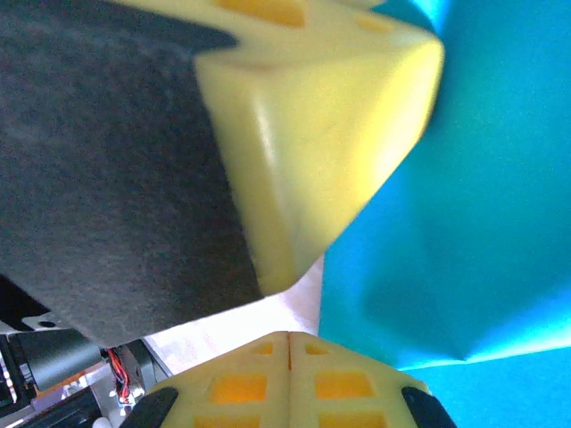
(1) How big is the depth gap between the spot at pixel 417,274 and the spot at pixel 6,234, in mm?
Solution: Depth difference is 35 mm.
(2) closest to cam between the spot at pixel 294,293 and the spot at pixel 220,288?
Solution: Should be the spot at pixel 220,288.
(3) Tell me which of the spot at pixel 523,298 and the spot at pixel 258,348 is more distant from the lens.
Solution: The spot at pixel 258,348.
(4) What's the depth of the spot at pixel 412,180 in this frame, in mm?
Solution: 65 mm from the camera.
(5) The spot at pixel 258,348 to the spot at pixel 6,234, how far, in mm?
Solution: I get 58 mm.
